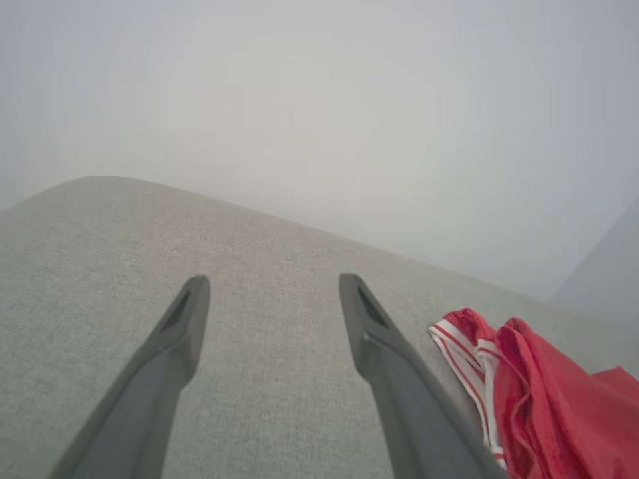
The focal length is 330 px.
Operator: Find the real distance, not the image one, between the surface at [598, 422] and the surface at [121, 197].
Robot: About 0.526 meters
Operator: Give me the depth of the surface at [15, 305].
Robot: About 0.210 meters
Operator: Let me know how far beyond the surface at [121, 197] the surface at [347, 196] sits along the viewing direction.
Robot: About 0.293 meters
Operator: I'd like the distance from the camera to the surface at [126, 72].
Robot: About 0.569 meters
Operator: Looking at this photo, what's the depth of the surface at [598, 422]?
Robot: About 0.249 meters
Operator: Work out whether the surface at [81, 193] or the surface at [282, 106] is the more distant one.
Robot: The surface at [282, 106]
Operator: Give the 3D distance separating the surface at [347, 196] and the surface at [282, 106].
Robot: About 0.218 meters
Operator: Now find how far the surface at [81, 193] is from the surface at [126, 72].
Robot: About 0.315 meters
